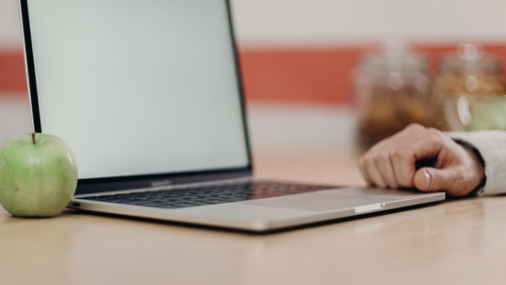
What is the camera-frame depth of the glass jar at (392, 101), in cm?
176.1
